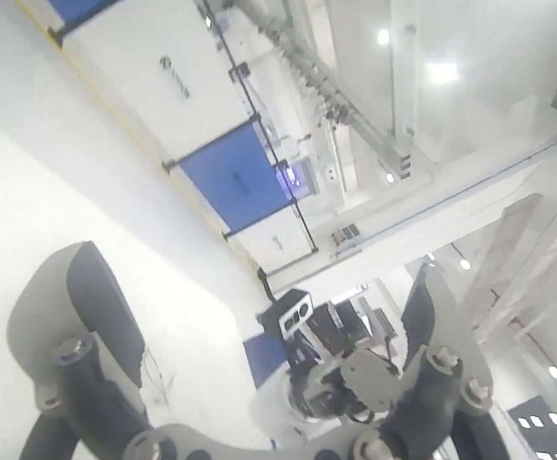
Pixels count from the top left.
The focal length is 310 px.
how far between the surface at (329, 107) and the surface at (446, 341)
Use m.
Answer: 6.59m.
Can you tell how much farther the camera is from the surface at (521, 404) than from the surface at (175, 173)? Use m.
Answer: 1.89m.
What's the distance to the surface at (474, 4) from the camera position? Use m.
Answer: 3.84m.
how much further back is the surface at (47, 162) compared to the surface at (446, 341)
Use m.
Answer: 1.50m.
Give me the depth of the surface at (329, 107). Use m.
Answer: 6.15m.
How far away from the viewer does the surface at (35, 324) sit? Use m.
Answer: 0.08m.
Between the surface at (35, 324) and the surface at (47, 162), how far is it? Use m.
Answer: 1.95m.
how far between the surface at (175, 173) and the surface at (474, 4)
Use m.
Answer: 4.22m.
